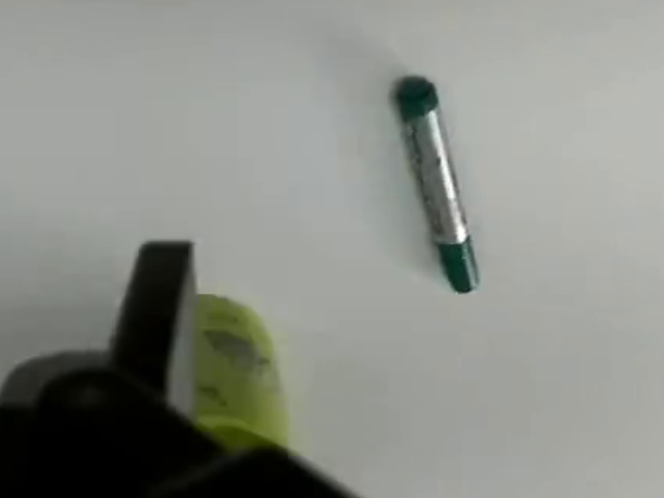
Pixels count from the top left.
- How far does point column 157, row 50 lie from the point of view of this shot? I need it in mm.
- Depth: 512mm.
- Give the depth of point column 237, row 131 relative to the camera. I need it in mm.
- About 540mm from the camera.
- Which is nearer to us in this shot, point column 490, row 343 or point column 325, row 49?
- Closer: point column 325, row 49
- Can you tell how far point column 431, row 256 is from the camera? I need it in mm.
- Depth: 595mm.
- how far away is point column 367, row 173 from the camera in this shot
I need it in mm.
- Close to 563mm.
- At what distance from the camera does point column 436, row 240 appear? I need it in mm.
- Roughly 589mm.
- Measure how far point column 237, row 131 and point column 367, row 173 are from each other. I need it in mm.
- About 70mm, straight-line.
